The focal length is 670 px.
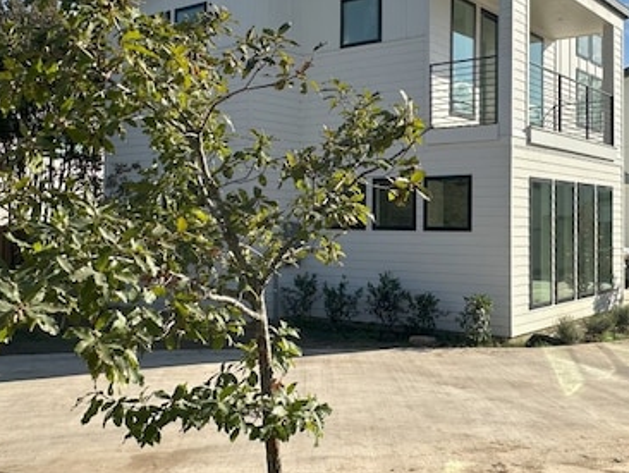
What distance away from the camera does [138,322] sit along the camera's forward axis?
2147mm

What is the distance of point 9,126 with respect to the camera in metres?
12.8

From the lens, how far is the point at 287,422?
258 centimetres

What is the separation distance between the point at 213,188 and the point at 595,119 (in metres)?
14.2

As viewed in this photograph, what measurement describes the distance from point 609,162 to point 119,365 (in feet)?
48.4

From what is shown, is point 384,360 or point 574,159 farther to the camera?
point 574,159

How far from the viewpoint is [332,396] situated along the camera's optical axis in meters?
7.94

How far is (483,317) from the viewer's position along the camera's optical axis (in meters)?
11.2

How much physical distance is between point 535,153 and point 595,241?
349cm

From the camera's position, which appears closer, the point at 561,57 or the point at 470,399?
the point at 470,399

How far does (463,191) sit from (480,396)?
16.1 feet

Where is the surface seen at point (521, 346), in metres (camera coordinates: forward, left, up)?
(11.17, -3.46, -1.83)

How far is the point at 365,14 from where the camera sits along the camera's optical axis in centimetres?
1323

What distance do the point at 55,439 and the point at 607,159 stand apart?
41.2 feet

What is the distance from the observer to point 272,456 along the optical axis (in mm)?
3123

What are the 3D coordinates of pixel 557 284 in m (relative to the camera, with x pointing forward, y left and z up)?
(12.75, -4.69, -0.93)

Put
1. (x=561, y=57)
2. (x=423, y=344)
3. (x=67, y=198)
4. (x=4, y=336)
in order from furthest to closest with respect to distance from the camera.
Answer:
(x=561, y=57), (x=423, y=344), (x=67, y=198), (x=4, y=336)

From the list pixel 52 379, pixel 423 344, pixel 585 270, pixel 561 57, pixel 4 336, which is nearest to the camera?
pixel 4 336

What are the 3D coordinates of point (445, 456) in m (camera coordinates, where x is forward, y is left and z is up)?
(5.69, -1.11, -1.83)

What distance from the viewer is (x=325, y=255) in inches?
127

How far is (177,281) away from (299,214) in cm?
72

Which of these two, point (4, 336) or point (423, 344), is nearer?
point (4, 336)

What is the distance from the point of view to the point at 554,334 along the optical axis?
1180cm
